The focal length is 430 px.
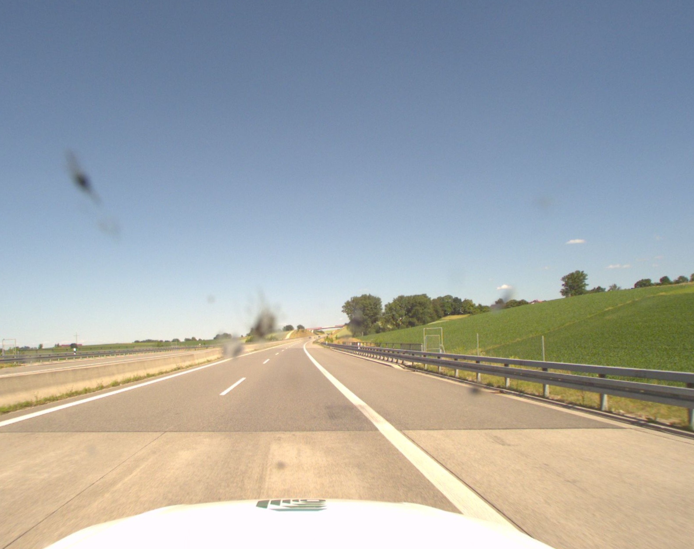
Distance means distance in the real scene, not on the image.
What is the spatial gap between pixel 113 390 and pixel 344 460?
10.8 meters

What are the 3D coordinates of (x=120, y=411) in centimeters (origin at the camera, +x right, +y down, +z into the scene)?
(-510, 299, 863)

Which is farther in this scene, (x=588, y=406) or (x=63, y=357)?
(x=63, y=357)

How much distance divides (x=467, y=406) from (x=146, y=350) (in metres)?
55.4

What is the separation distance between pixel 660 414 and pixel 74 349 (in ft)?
139

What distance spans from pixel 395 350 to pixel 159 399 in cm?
1841

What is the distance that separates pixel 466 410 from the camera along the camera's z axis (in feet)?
29.8

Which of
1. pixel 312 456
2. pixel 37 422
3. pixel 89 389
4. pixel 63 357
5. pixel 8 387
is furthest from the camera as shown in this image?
pixel 63 357

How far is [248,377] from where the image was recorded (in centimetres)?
1796

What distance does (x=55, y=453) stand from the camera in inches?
204

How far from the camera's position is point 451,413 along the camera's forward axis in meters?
8.79

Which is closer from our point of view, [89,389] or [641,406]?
[641,406]

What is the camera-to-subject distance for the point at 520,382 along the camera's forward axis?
14287 mm

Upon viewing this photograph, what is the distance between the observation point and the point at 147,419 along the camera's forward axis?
762cm

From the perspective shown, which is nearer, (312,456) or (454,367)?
(312,456)

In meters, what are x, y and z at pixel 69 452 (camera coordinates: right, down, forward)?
(-3.94, 2.45, 5.26)

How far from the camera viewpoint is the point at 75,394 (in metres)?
11.3

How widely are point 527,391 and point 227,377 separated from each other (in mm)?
11513

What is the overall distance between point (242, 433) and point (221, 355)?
32662 mm

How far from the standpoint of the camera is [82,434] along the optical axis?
20.7ft

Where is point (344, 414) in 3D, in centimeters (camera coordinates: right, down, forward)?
(-7, 283, 849)

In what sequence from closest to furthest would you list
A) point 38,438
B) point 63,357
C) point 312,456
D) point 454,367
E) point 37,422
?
1. point 312,456
2. point 38,438
3. point 37,422
4. point 454,367
5. point 63,357

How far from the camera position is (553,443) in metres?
6.34
